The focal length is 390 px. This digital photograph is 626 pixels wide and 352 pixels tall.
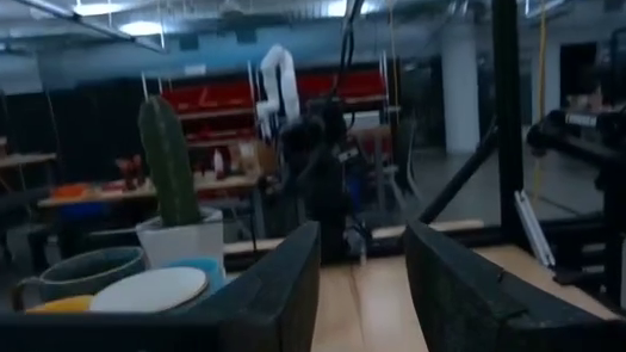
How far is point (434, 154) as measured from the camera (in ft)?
15.692

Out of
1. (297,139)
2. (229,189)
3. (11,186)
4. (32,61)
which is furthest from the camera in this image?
(32,61)

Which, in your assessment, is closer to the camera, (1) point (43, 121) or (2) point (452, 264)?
(2) point (452, 264)

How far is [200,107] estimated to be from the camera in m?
3.700

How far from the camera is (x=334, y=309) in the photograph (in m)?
0.564

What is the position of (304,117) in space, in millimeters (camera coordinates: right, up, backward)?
(-12, 90, -596)

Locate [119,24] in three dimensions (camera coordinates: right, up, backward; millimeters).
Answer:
(-2148, 1689, -4397)

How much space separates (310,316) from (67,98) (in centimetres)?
469.1

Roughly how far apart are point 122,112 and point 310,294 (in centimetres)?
443.9

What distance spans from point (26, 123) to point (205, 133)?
6.179 ft

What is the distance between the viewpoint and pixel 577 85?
4.287 metres

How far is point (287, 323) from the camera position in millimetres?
63

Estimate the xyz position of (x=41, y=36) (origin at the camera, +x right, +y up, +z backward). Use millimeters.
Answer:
(-2968, 1527, -4352)

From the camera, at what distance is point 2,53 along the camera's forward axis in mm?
4262

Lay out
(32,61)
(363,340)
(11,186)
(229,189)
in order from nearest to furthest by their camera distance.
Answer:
(363,340) → (229,189) → (11,186) → (32,61)

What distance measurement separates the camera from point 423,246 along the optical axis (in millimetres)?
89

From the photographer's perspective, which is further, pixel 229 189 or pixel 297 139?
pixel 229 189

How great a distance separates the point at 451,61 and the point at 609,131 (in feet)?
14.073

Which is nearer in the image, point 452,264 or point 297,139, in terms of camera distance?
point 452,264

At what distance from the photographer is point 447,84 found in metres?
4.617

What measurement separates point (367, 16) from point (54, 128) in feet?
11.599

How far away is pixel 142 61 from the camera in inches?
175.56

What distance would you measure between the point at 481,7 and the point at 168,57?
3.757m
